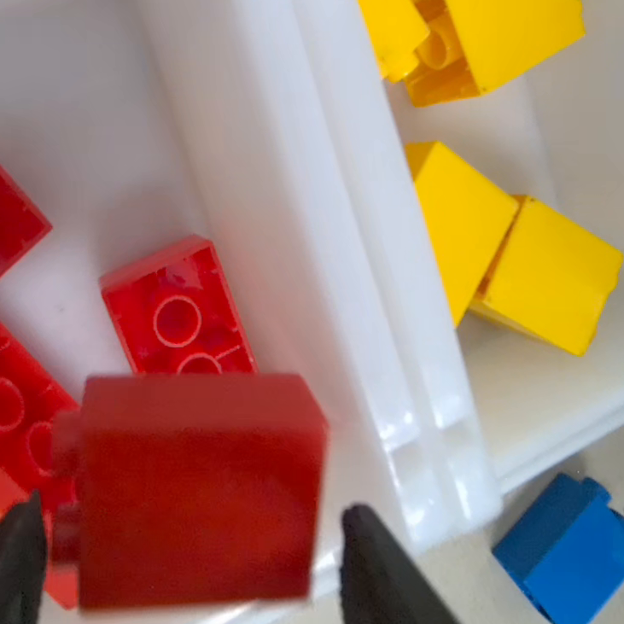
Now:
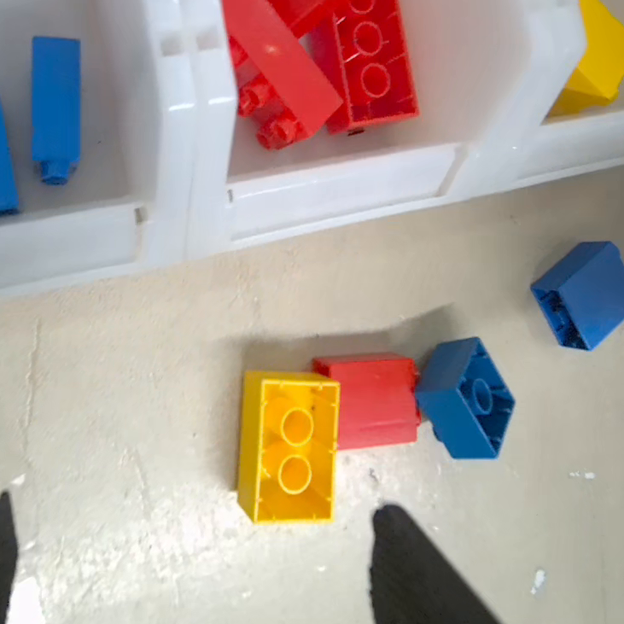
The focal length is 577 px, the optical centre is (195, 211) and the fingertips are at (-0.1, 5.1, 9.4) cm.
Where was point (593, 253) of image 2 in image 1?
[573, 515]
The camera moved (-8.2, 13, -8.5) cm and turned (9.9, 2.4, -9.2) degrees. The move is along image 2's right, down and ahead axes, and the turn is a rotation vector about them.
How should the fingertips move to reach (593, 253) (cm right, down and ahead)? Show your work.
Same point in image 1: (573, 515)
Lens distortion: small
Without the rotation = (573, 515) rotated by (-9.9, -2.4, 9.2) degrees = (518, 710)
Shift in y = 710 - 253 = 457 px
Pixels from centre = 710 - 211 = 499 px
Depth = (focal length * move down - pixels from centre * move ahead) / shift = (577 * 13 - 499 * (-8.5)) / 457 = (7501 - (-4241.5)) / 457 = 11742.5 / 457 = 25.7 cm
Right of the camera ≈ 17.9 cm
Down from the camera ≈ 1.8 cm
Offset = (right, down, depth) - fingertips = (17.9, 1.8, 25.7) - (-0.1, 5.1, 9.4) = (18.0, -3.3, 16.3) cm
Between the fingers? no
